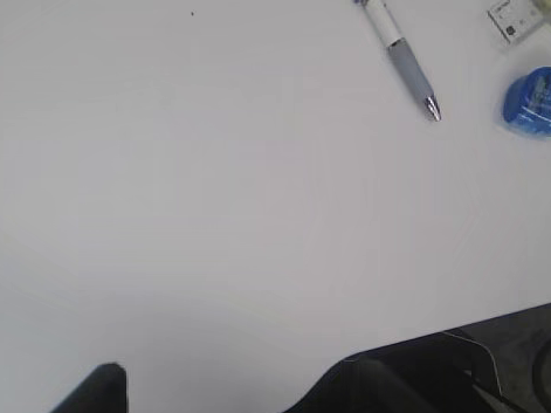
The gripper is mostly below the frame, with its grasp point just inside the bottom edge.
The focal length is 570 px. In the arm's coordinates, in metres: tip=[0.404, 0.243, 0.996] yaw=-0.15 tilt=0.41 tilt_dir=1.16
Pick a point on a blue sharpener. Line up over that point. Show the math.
Blue sharpener: pixel (536, 101)
Where the gripper would land: (192, 314)
Error right in the image ≈ 0.211 m
Error up in the image ≈ 0.135 m
Image right, in the arm's axes = (cos(yaw), sin(yaw)) = (cos(-0.15), sin(-0.15)) = (0.989, -0.149)
Image up, in the arm's axes = (-sin(yaw), cos(yaw)) = (0.149, 0.989)
Move = error right × image right + error up × image up = 0.211 × (0.989, -0.149) + 0.135 × (0.149, 0.989) = (0.229, 0.102) m
Target = tip + move = (0.404, 0.243) + (0.229, 0.102) = (0.633, 0.345) m
Length of the move = √(0.229² + 0.102²) = 0.251 m
Lined up to begin with (within 0.02 m)? 0.251 ≥ 0.02, so no
